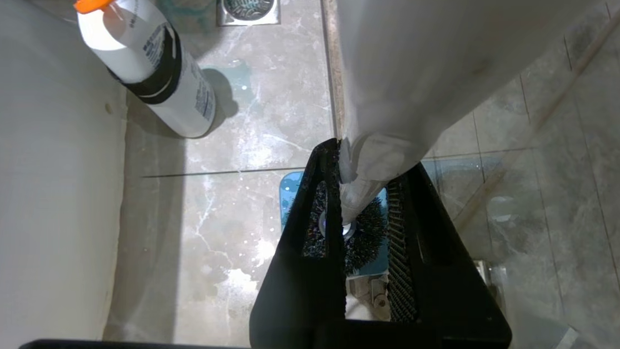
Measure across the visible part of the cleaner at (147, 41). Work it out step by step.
Physical span ≈ 8.0 cm
Endpoints: (110, 74), (169, 23)
Span in the image = √((169 − 110)² + (74 − 23)²) = 78 px
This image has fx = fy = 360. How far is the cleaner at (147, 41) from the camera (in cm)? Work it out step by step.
Depth = focal length × physical span ÷ span in the image = 360 × 8.0 ÷ 78 = 36.9 cm
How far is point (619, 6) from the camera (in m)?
0.57
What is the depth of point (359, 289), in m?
0.47
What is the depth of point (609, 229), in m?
0.49
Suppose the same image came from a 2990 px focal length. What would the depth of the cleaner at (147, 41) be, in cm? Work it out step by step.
Depth = focal length × physical span ÷ span in the image = 2990 × 8.0 ÷ 78 = 306.7 cm
